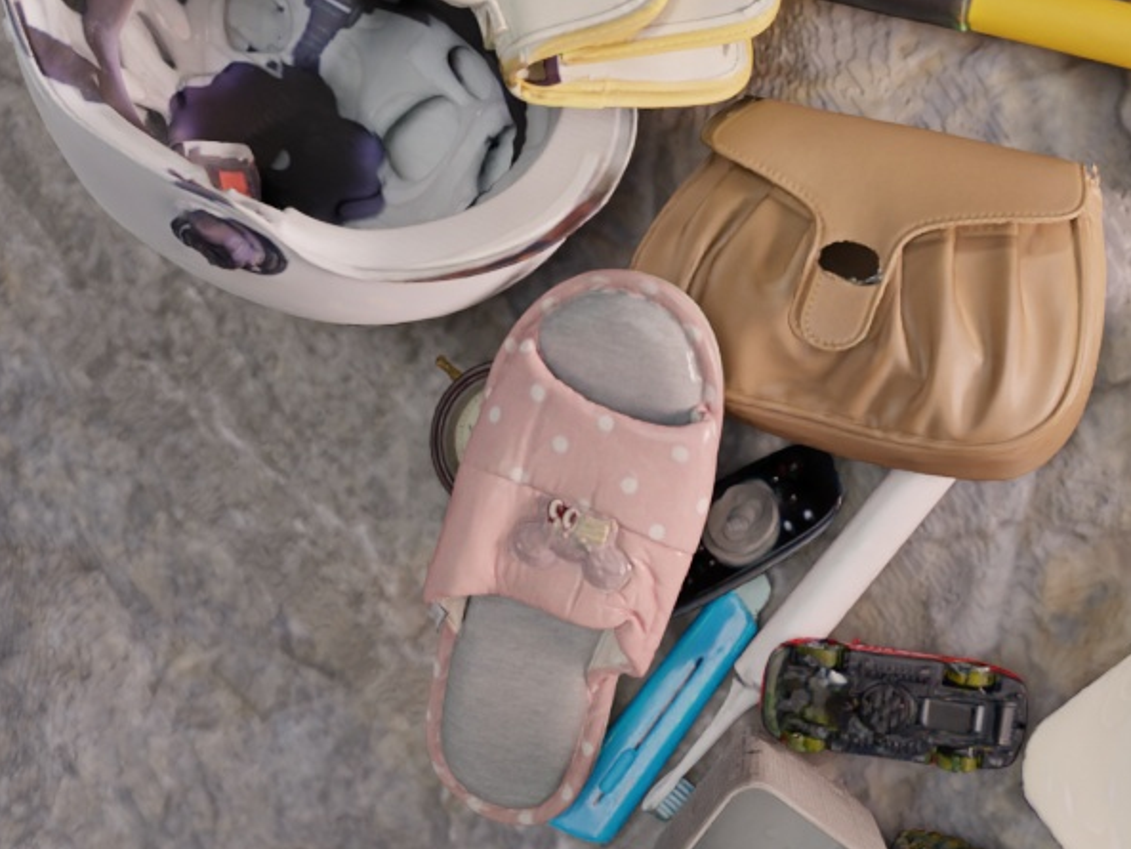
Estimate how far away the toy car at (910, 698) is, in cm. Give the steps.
Edge pixels: (762, 689), (1027, 723)
Physical span across the line of sight ≈ 12.1 cm
Span in the image = √((1027 - 762)² + (723 - 689)²) = 267 px
Focal length ≈ 1750 px
Distance from the camera = focal length × physical span / span in the image = 1750 × 12.1 / 267 = 79.3 cm
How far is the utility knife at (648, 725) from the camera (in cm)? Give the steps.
Edge pixels: (761, 575), (580, 839)
Physical span across the line of sight ≈ 15.2 cm
Span in the image = √((761 - 580)² + (839 - 575)²) = 320 px
Distance from the camera = focal length × physical span / span in the image = 1750 × 15.2 / 320 = 83.1 cm
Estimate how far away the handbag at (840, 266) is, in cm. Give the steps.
Edge pixels: (641, 238), (1102, 341)
Physical span across the line of sight ≈ 20.4 cm
Span in the image = √((1102 - 641)² + (341 - 238)²) = 472 px
Distance from the camera = focal length × physical span / span in the image = 1750 × 20.4 / 472 = 75.6 cm
